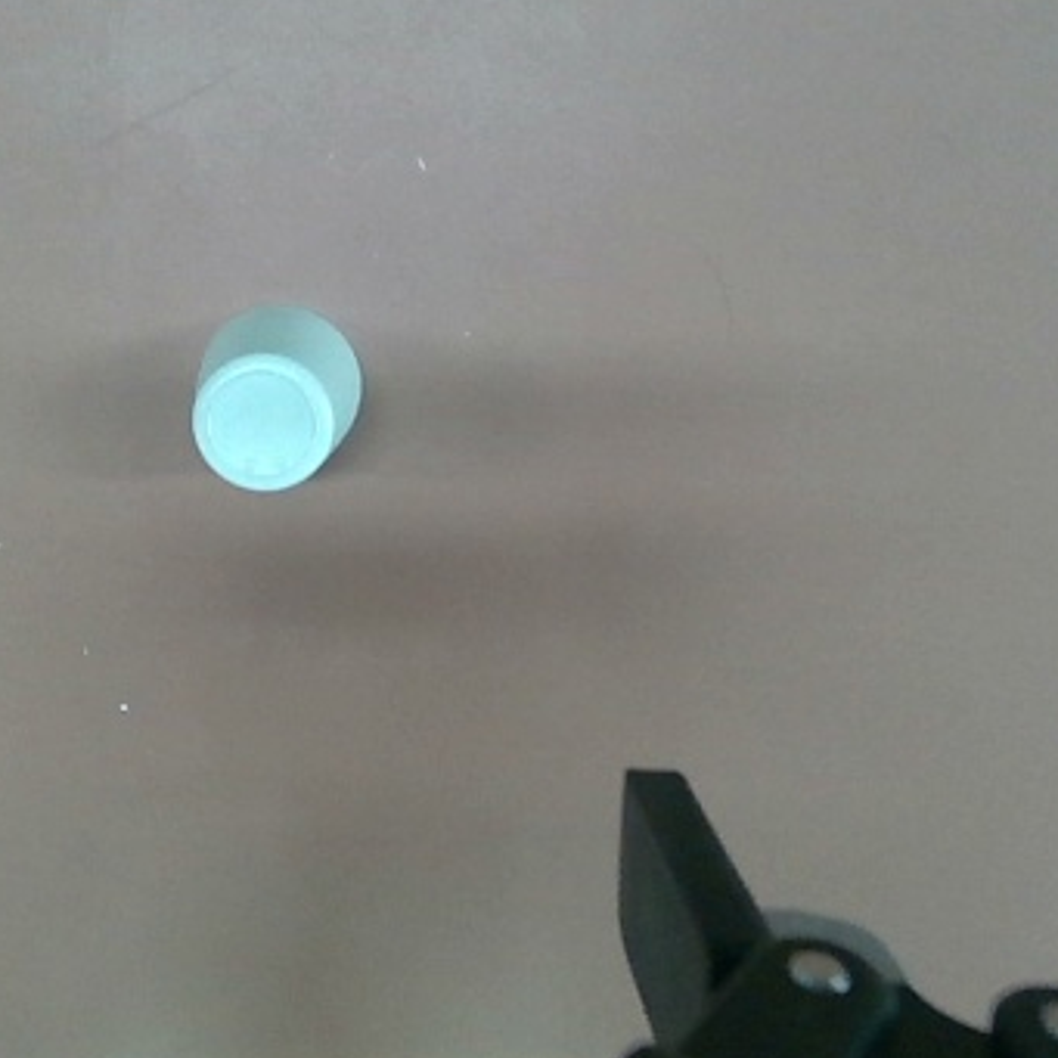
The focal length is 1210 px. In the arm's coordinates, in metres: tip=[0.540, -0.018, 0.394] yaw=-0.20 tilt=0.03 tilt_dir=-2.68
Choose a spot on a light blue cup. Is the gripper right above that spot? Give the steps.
Light blue cup: at (280, 370)
Where the gripper would land: (349, 387)
Offset right in the image ≈ -0.025 m
Offset up in the image ≈ 0.014 m
Image right, in the arm's axes = (cos(yaw), sin(yaw)) = (cos(-0.20), sin(-0.20)) = (0.980, -0.199)
Image up, in the arm's axes = (-sin(yaw), cos(yaw)) = (0.199, 0.980)
Move = offset right * image right + offset up * image up = -0.025 * (0.980, -0.199) + 0.014 * (0.199, 0.980) = (-0.022, 0.019) m
Target = tip + move = (0.540, -0.018) + (-0.022, 0.019) = (0.518, 0.001) m
Distance to move = sqrt((-0.022)^2 + 0.019^2) = 0.029 m
Lined up (within 0.02 m)? 0.029 >= 0.02, so no
